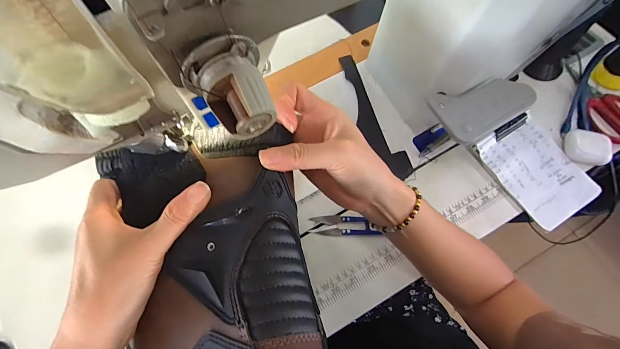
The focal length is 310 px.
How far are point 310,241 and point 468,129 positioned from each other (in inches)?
9.07

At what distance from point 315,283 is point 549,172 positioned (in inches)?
13.90

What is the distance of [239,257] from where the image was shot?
201mm

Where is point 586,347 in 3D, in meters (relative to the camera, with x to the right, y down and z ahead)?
(0.203, 0.127, 0.222)

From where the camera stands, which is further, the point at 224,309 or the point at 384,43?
the point at 384,43

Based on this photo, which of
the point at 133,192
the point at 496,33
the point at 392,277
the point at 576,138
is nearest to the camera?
the point at 133,192

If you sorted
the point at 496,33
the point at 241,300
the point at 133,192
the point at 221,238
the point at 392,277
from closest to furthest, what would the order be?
1. the point at 241,300
2. the point at 221,238
3. the point at 133,192
4. the point at 496,33
5. the point at 392,277

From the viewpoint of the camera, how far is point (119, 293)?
0.632 feet

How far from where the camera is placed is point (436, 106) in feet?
1.165

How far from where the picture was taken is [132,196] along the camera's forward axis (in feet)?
0.785

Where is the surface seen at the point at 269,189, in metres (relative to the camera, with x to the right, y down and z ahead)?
(-0.029, 0.011, 0.221)

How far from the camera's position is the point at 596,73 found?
1.660 ft

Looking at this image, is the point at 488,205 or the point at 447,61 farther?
the point at 488,205

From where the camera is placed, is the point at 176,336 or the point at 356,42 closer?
the point at 176,336

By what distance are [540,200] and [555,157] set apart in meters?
0.077

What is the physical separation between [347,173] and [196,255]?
0.118 metres

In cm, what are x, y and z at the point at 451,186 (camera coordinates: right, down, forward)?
(19.9, 1.7, 43.5)

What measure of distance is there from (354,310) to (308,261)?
3.14 inches

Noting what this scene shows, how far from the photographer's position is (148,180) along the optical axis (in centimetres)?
23.3

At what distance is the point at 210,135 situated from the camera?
235 mm

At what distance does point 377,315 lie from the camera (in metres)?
0.524

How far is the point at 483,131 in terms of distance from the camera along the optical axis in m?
0.345

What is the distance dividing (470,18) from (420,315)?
0.461 m
